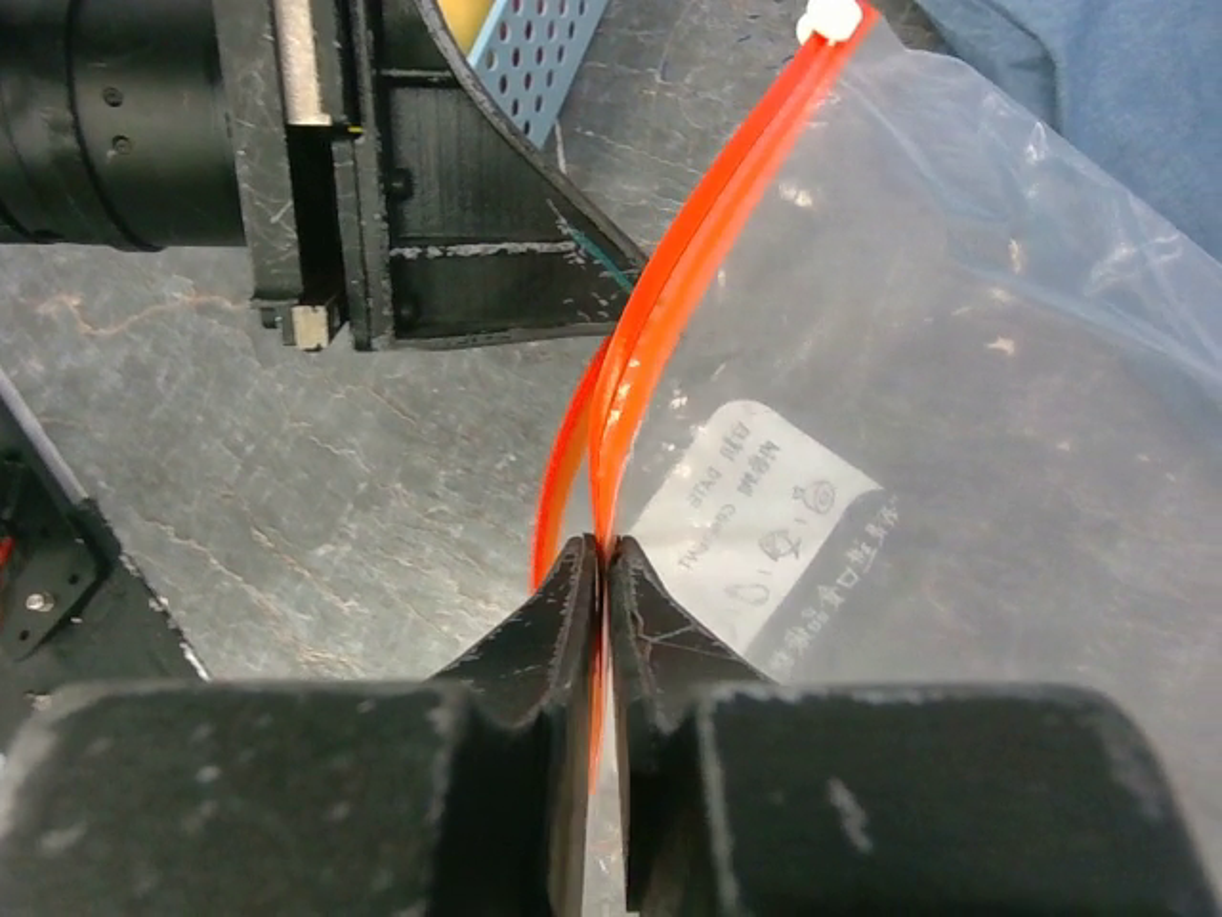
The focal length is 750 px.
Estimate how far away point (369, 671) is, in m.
0.342
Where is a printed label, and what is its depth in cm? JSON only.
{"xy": [736, 524], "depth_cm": 31.2}
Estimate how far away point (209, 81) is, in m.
0.151
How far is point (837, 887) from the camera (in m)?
0.029
